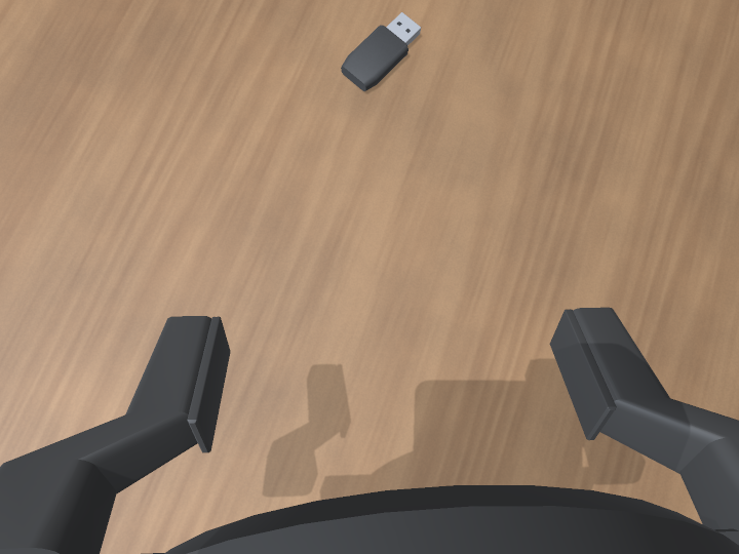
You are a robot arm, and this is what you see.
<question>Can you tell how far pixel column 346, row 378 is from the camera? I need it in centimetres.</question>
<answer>About 20.0 cm</answer>
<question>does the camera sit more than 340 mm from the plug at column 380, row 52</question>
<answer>Nope</answer>
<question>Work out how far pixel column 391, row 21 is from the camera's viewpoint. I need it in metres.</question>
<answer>About 0.235 m</answer>
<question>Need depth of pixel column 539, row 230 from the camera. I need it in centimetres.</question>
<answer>About 21.6 cm</answer>
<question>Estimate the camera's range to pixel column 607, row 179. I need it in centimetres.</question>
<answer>About 22.2 cm</answer>
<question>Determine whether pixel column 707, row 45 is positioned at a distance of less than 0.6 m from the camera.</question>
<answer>Yep</answer>
